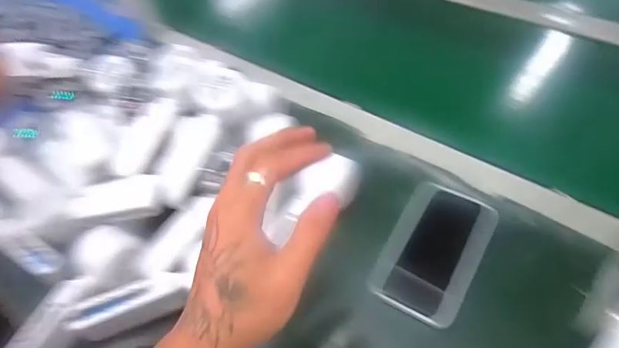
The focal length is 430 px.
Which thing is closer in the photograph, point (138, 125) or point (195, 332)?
point (195, 332)

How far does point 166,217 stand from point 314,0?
2.095 ft

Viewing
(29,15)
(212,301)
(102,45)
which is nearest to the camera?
(212,301)

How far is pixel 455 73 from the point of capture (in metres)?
0.883

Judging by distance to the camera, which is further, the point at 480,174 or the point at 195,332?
the point at 480,174

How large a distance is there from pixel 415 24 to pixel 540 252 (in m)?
0.603

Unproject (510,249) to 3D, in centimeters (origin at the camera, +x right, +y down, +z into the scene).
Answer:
(20.0, 7.5, 42.9)

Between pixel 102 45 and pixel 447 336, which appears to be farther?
pixel 102 45

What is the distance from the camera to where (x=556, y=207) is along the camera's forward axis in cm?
45.5

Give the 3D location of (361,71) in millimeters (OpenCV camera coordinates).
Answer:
(115, -225, 954)

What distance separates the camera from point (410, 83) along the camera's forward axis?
0.931 m

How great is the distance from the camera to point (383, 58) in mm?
932

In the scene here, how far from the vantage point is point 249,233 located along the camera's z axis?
27.8cm

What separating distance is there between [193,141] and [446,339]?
1.079ft

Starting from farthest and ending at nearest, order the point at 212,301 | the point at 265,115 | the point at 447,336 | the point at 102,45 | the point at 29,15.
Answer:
the point at 29,15 > the point at 102,45 > the point at 265,115 > the point at 447,336 > the point at 212,301

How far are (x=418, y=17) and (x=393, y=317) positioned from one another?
2.207ft

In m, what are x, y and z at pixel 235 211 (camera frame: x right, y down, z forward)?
(-0.049, 0.025, 0.284)

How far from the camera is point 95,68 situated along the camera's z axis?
0.572 meters

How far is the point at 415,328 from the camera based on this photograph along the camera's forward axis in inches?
15.49

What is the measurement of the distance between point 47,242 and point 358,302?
0.337 metres

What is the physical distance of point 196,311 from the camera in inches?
11.03

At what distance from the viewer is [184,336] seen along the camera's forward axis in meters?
0.277

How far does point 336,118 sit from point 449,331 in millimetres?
277
